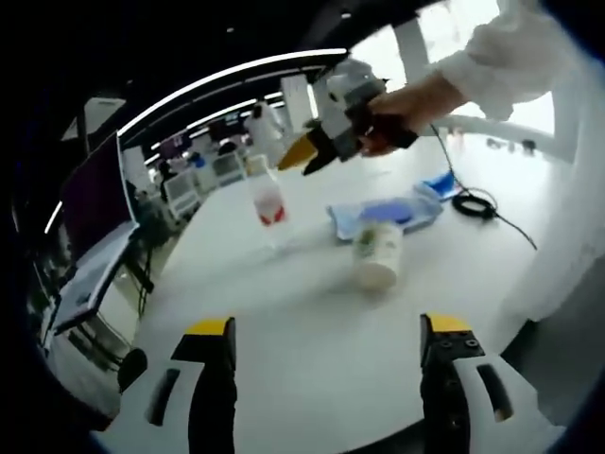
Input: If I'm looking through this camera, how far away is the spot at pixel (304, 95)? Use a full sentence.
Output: The distance from the camera to the spot at pixel (304, 95) is 4.539 m.
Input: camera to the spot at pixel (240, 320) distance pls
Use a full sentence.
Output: The camera sees the spot at pixel (240, 320) at a depth of 0.251 m.
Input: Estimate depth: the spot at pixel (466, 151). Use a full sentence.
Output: The distance between the lens and the spot at pixel (466, 151) is 0.762 m.
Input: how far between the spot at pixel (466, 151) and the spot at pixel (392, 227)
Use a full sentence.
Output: The spot at pixel (466, 151) and the spot at pixel (392, 227) are 0.897 m apart.
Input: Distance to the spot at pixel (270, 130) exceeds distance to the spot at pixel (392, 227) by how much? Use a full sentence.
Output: Relative to the camera, the spot at pixel (270, 130) is deeper than the spot at pixel (392, 227) by 2.159 m.
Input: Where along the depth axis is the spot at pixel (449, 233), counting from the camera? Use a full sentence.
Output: In camera coordinates, the spot at pixel (449, 233) has a depth of 0.310 m.
